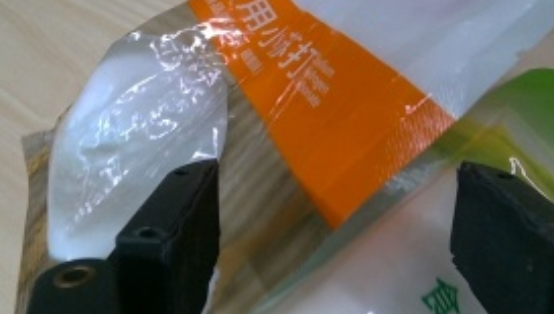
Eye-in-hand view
Estimate the true distance between pixel [122, 161] and pixel [104, 161].
7 millimetres.
how far apart pixel [82, 238] and pixel [153, 171]
31 millimetres.
Estimate how far from the lens pixel [104, 227] is.
136 millimetres.
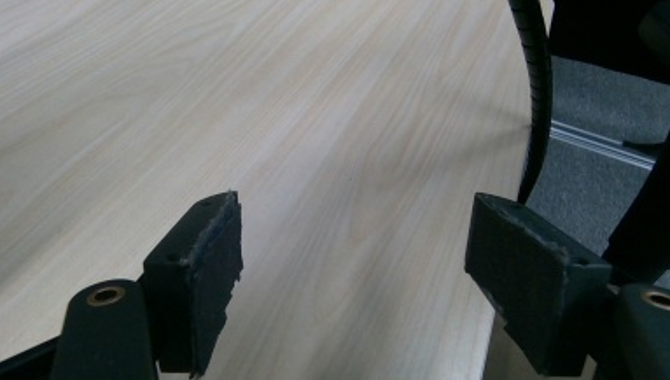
Estimate the true distance between pixel [663, 7] and pixel [167, 279].
350 millimetres.
how far apart pixel [62, 175] and pixel [478, 347]
223 millimetres.
Estimate how far from the lens pixel [167, 279] is.
68 millimetres.
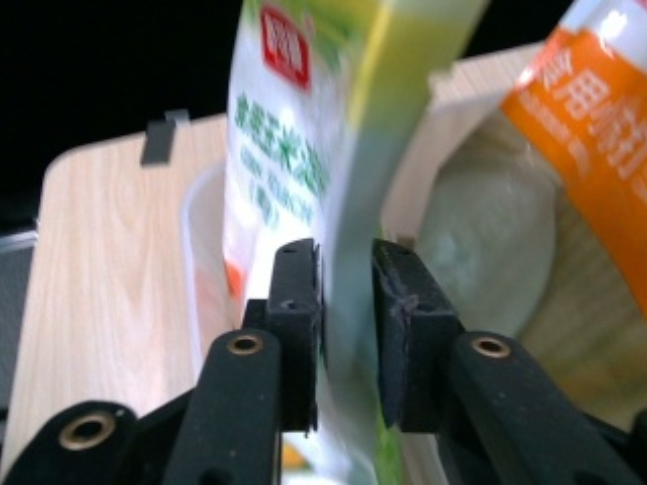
Estimate the true distance between pixel [532, 81] and pixel [197, 124].
246 millimetres.
how far apart pixel [140, 326] and pixel [94, 364]
31 millimetres.
Estimate how far from the lens pixel [94, 364] is.
233 millimetres.
